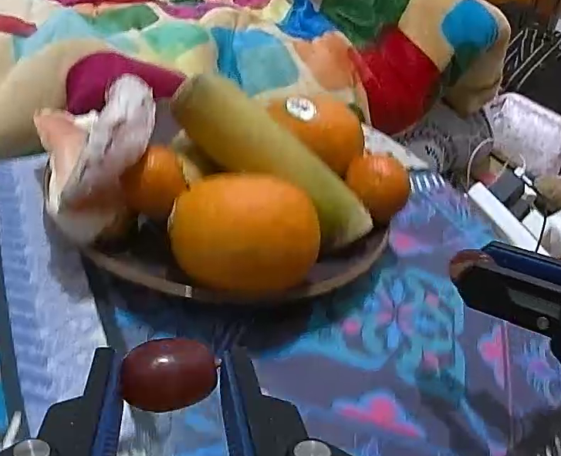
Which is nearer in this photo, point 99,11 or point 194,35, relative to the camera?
point 194,35

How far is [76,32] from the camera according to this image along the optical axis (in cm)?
43.6

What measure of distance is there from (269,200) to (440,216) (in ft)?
0.580

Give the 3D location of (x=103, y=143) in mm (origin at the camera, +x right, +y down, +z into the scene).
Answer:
(-69, -34, 175)

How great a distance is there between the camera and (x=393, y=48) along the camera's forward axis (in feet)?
2.190

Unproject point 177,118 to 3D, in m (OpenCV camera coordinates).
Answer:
(-0.050, -0.055, 0.230)

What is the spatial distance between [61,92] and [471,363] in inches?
15.74

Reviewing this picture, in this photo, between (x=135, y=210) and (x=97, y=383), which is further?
(x=135, y=210)

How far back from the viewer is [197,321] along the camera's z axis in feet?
0.669

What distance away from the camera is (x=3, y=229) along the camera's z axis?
0.712 ft

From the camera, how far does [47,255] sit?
21.1 cm

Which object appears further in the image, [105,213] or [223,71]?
[223,71]

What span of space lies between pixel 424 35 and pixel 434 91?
0.082 metres

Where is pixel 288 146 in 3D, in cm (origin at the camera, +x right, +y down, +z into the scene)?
(0.5, -3.9, 22.7)

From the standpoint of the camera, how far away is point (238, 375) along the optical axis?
0.330 ft

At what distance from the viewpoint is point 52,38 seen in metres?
0.420

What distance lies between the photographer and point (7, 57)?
43.2cm

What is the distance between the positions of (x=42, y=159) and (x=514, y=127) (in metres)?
0.929

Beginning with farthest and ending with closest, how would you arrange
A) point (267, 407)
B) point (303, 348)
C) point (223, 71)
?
point (223, 71) → point (303, 348) → point (267, 407)

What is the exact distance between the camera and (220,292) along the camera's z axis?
0.187 metres

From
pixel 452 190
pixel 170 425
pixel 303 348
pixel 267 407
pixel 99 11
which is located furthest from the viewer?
pixel 99 11

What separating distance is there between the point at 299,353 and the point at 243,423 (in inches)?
4.75

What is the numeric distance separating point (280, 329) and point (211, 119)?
10.3 centimetres
